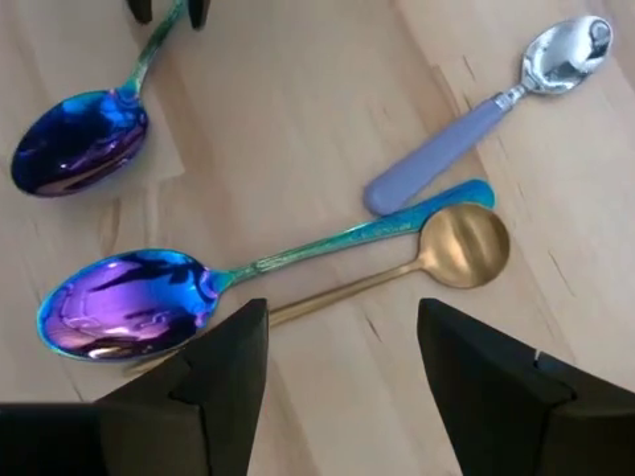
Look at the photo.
### If the silver spoon at (566, 53) were moved to the other side of the gold spoon at (463, 253), which way would it travel in the picture, right or left?
(1) left
(2) right
1

### Suppose you tipped the photo onto its side so its top edge faced right. Which of the pale lilac handle at (413, 172) or the gold spoon at (463, 253) would sit nearer the right edge?
(1) the pale lilac handle
(2) the gold spoon
1

### If this photo were mirrored by mistake, on which side of the silver spoon at (566, 53) would the gold spoon at (463, 253) appear, left or right?
(1) left
(2) right
2

### Want the teal handle at (472, 192) farther from the image centre? Push it from which side, right or left?
(1) right
(2) left
2

